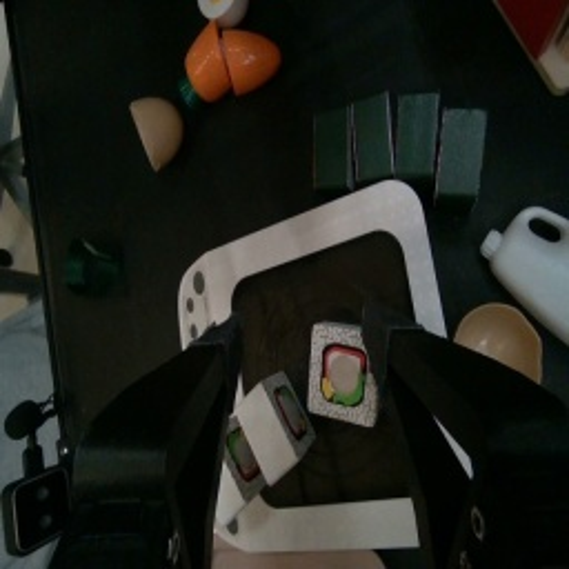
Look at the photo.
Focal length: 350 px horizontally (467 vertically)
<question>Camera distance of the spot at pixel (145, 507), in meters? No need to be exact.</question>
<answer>The camera is 0.07 meters from the spot at pixel (145, 507).</answer>
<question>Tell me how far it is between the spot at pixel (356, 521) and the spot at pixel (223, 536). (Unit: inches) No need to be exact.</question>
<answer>Somewhere around 4 inches.</answer>
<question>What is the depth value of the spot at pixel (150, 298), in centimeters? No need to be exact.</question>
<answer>Roughly 32 centimeters.</answer>
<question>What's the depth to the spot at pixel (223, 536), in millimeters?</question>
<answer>Somewhere near 253 millimeters.</answer>
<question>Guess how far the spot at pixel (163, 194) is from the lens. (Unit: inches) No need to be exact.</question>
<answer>Around 13 inches.</answer>
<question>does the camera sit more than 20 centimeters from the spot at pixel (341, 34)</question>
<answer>Yes</answer>
